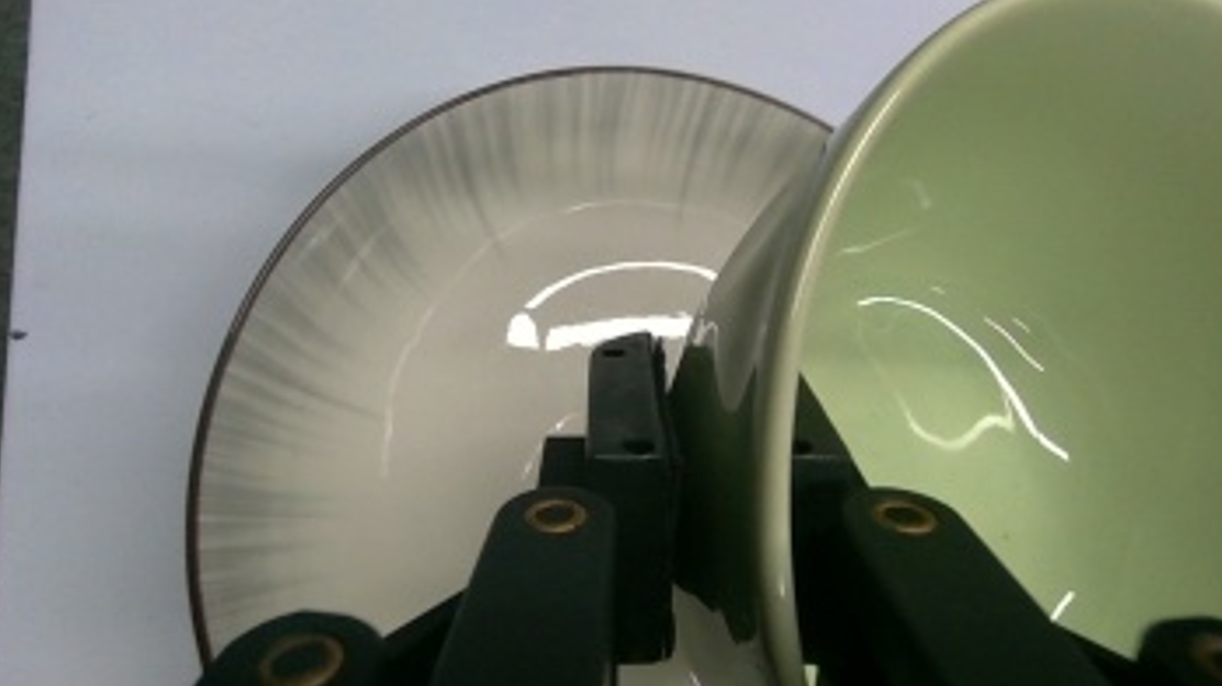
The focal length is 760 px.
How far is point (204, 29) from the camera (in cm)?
17.0
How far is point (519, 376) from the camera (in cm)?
16.6
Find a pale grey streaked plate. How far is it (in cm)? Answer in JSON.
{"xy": [523, 232], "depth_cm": 17.1}
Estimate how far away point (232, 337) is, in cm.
12.5
